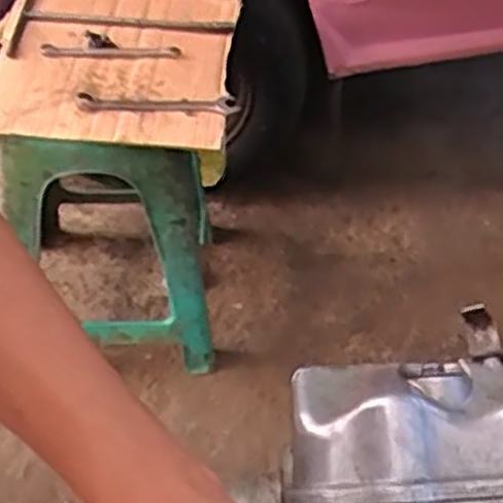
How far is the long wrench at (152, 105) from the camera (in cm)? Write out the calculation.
Edge pixels: (77, 101), (240, 107)
Physical size across the view ≈ 20.7 cm
Apparent size = √((240 - 77)² + (107 - 101)²) = 163 px
Focal length ≈ 790 px
Depth = focal length × physical size / apparent size = 790 × 20.7 / 163 = 100.3 cm
